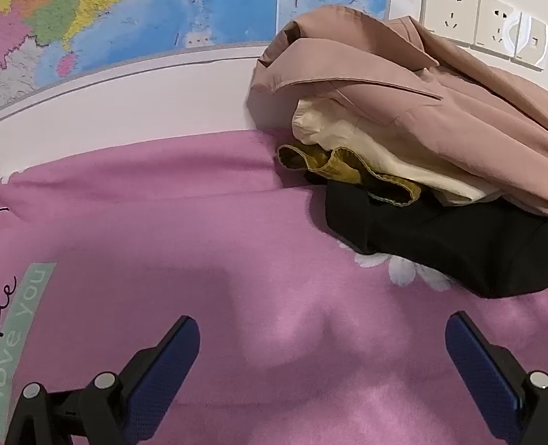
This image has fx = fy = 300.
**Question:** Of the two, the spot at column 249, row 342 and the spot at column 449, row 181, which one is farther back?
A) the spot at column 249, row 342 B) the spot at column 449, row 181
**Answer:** B)

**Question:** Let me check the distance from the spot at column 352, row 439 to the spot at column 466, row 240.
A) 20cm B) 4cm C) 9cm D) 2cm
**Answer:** A)

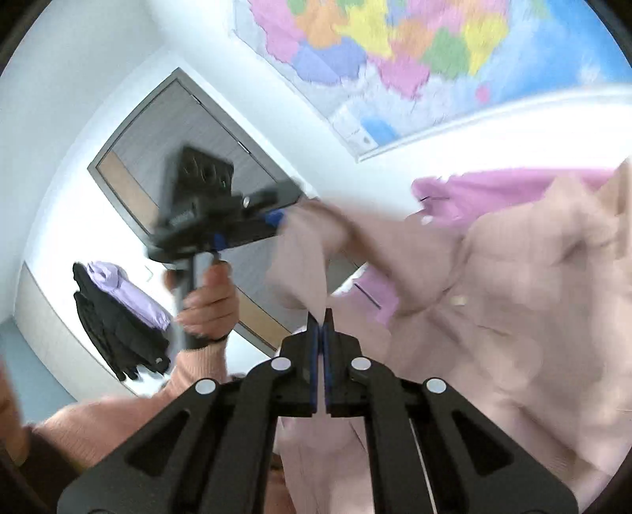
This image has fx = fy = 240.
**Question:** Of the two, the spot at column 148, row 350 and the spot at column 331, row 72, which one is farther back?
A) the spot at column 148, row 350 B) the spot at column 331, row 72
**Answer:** A)

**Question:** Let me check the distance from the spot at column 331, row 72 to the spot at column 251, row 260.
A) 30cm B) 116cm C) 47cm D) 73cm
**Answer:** B)

